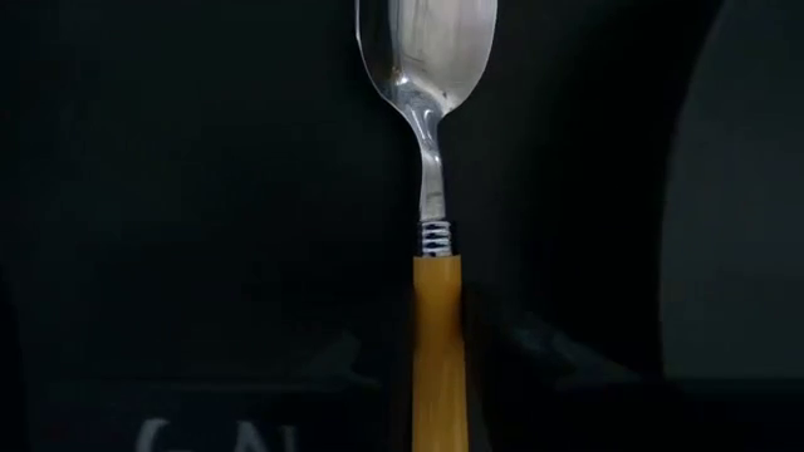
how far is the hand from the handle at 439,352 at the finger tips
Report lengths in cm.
1.4 centimeters
